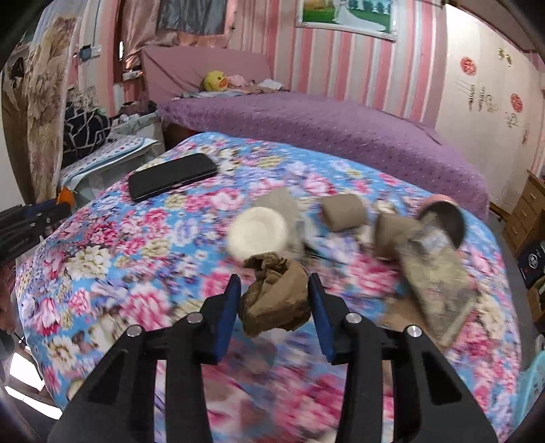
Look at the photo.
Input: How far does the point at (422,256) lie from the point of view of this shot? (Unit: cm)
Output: Maybe 17.3 cm.
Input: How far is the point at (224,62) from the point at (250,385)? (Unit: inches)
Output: Close to 95.9 in.
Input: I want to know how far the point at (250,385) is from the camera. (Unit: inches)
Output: I'd estimate 4.5 in.
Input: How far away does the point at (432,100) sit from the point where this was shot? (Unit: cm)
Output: 160.5 cm, roughly.
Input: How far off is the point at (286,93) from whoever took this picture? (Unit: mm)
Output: Estimated at 1941 mm.
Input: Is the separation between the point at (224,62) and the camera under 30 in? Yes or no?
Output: No
